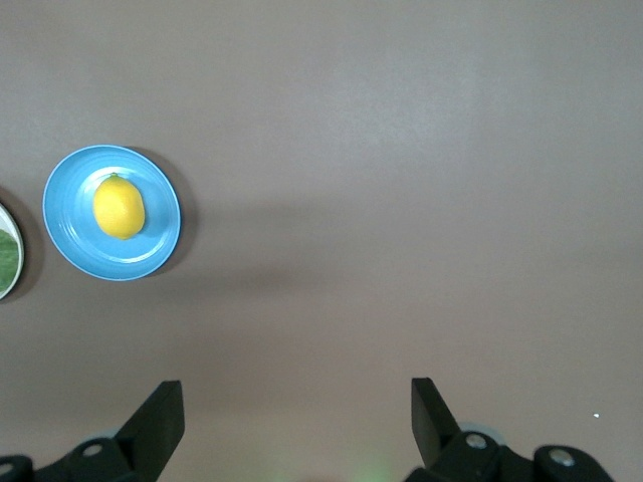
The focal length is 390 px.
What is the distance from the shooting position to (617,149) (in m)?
0.549

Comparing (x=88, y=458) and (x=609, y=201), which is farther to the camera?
(x=609, y=201)

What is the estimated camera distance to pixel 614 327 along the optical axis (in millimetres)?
606

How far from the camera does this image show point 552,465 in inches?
3.65

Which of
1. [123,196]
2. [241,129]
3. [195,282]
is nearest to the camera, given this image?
[123,196]

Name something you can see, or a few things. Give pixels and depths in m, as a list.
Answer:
- lemon [119,207]: 0.514 m
- blue plate [150,247]: 0.575 m

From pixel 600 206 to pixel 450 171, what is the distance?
0.754 ft

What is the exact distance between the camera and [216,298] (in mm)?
603

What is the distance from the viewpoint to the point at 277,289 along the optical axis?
599 mm

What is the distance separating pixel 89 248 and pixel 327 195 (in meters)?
0.361

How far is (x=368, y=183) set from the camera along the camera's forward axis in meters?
0.564

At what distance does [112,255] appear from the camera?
1.898ft

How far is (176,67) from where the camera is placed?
1.752 feet

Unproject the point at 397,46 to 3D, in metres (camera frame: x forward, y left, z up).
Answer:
(0.525, -0.100, 0.266)

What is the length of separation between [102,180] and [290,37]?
0.333 meters

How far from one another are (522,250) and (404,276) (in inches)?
7.15

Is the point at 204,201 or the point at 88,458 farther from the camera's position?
the point at 204,201

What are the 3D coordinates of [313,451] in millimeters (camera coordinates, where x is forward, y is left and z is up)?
(657, 17, -355)
